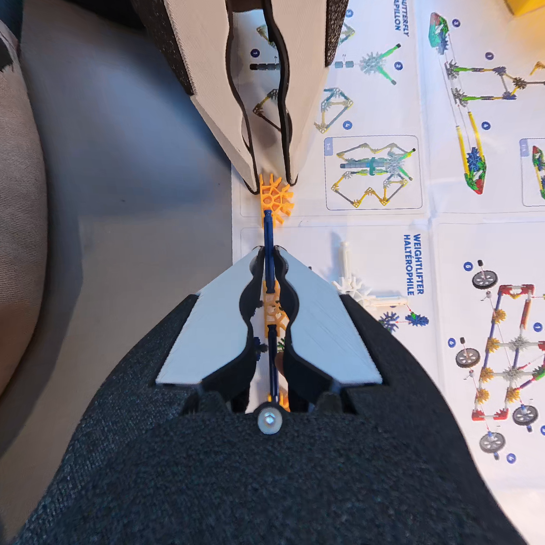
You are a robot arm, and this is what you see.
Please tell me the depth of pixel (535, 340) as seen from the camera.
roughly 16.3 cm
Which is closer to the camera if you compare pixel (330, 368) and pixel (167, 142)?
pixel (330, 368)
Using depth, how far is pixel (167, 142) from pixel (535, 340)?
roughly 30.1 cm
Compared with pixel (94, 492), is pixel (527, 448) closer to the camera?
no
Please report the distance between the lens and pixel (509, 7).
roughly 17.6 cm
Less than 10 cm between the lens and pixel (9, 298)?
no
